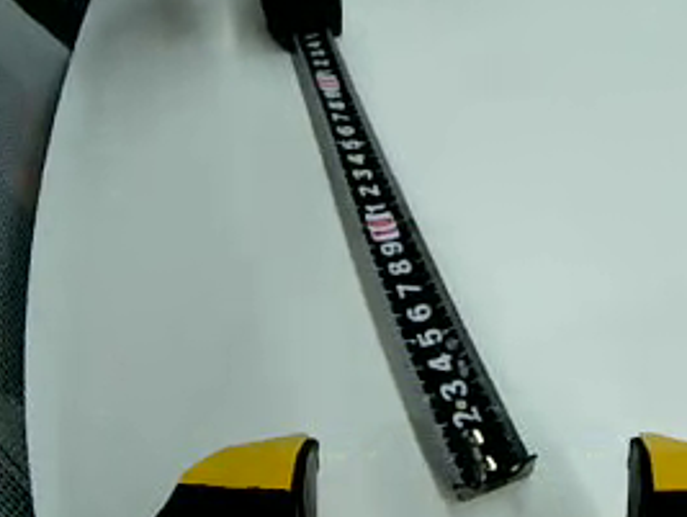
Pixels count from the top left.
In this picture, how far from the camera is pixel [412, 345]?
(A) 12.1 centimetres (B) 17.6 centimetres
(B) 17.6 centimetres
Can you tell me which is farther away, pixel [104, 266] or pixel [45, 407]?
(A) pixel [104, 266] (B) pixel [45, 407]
(A) pixel [104, 266]
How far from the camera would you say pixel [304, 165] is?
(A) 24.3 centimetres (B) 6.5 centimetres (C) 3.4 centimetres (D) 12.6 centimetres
(A) 24.3 centimetres
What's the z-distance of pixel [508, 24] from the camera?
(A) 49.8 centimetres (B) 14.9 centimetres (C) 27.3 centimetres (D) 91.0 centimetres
(C) 27.3 centimetres
